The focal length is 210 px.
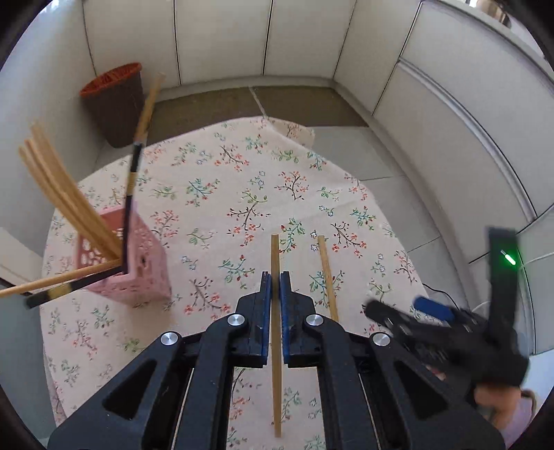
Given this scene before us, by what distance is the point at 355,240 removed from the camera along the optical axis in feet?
0.952

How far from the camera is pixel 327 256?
0.898ft

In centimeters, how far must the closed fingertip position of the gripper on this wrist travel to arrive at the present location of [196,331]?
14.8

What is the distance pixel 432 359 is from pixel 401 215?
678 mm

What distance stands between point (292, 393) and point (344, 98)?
1.273 meters

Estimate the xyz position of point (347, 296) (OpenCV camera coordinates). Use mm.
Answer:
(89, 88, 251)

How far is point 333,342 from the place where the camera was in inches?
2.49

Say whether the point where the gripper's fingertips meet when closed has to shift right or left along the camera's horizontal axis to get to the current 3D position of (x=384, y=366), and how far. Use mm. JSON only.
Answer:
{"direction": "right", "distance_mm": 33}

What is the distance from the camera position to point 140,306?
8.30 inches

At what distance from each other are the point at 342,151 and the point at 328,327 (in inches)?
32.04

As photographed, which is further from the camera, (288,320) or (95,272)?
(95,272)

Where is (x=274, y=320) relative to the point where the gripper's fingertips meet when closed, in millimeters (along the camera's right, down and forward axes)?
(-2, 31, 11)

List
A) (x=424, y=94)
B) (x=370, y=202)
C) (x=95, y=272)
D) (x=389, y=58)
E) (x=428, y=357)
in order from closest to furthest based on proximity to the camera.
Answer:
(x=428, y=357) → (x=95, y=272) → (x=370, y=202) → (x=424, y=94) → (x=389, y=58)

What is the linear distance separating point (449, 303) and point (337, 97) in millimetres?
1130

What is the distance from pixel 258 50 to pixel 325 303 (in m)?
1.037

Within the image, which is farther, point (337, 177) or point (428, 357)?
point (337, 177)

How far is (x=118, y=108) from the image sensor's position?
0.515m

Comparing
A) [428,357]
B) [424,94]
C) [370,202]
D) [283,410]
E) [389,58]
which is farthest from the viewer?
[389,58]

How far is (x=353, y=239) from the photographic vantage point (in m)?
0.290

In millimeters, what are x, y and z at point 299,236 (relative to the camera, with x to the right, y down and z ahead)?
(29, 13, 282)

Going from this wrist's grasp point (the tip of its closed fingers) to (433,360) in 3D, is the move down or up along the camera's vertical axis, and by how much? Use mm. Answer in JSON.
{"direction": "down", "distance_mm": 55}

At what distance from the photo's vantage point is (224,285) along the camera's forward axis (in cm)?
24.1

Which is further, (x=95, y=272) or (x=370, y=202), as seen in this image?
(x=370, y=202)

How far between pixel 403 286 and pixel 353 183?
0.187 metres

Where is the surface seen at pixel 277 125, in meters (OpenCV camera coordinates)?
(0.000, -0.213, 0.414)

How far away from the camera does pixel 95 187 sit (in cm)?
27.1

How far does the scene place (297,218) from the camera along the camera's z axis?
29.5 centimetres
